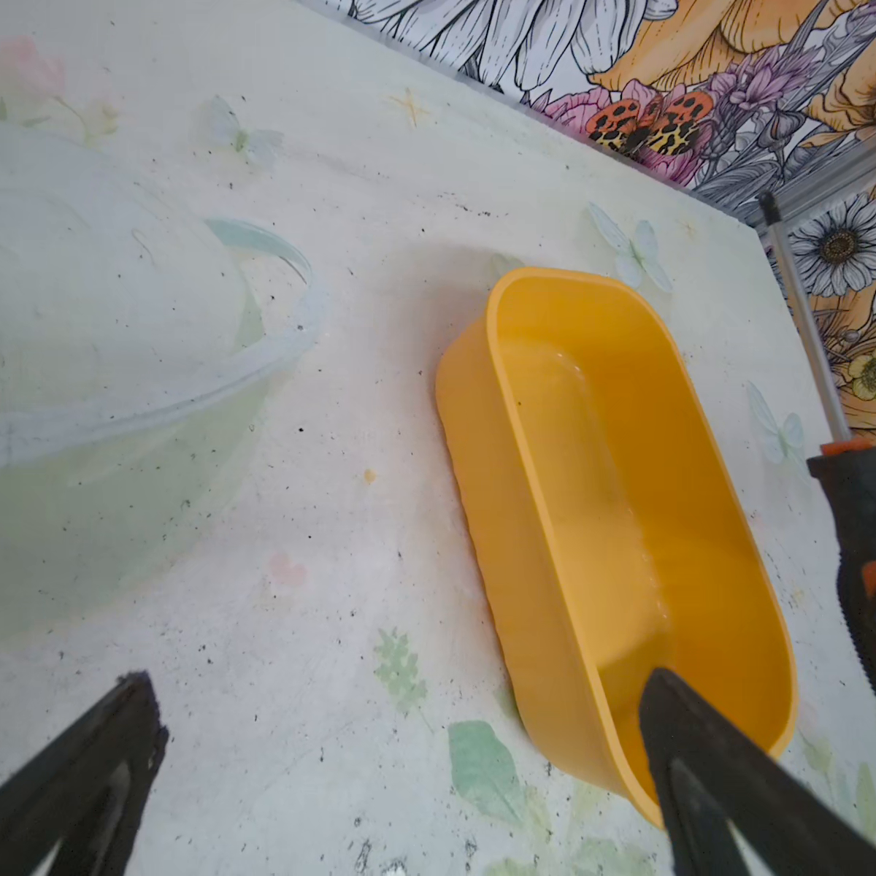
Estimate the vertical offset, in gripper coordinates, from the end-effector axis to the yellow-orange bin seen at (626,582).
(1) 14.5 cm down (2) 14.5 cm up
(1) 14.5 cm down
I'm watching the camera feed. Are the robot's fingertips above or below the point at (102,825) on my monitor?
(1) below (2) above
(2) above
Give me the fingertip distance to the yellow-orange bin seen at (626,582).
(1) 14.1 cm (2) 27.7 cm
(2) 27.7 cm
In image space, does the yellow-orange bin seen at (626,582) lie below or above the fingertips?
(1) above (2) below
(1) above
